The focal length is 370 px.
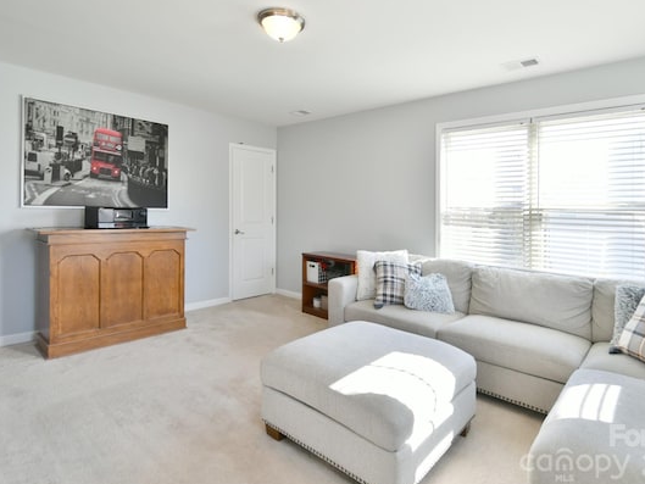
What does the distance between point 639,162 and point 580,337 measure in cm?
145

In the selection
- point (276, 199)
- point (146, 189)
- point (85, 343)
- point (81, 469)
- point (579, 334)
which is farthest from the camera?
point (276, 199)

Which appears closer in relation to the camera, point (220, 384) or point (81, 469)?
point (81, 469)

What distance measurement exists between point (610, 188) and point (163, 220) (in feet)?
14.7

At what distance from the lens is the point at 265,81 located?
3.57m

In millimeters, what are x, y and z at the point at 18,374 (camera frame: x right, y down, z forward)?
(-2264, 993, 2969)

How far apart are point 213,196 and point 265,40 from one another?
2592 mm

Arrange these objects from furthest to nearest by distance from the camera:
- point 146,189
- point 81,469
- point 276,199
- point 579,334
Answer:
1. point 276,199
2. point 146,189
3. point 579,334
4. point 81,469

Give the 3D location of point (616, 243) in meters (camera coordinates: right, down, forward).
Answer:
(2.35, 0.01, 2.86)

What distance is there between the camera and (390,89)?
12.1ft

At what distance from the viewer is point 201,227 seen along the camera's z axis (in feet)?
15.9

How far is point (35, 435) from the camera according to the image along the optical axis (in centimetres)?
219

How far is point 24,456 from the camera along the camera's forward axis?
2.01m

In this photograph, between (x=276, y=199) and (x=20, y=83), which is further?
(x=276, y=199)

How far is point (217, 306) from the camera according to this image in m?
4.98

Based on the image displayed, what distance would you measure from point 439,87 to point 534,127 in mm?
959

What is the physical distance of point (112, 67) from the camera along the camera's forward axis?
3.38 m

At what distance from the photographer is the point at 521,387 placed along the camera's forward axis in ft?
7.59

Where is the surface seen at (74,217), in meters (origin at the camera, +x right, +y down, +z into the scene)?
(-2.46, -0.25, 3.90)

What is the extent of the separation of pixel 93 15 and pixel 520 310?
3.57 metres

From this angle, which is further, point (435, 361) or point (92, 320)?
point (92, 320)

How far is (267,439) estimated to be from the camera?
82.8 inches

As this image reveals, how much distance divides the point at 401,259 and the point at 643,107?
220 cm
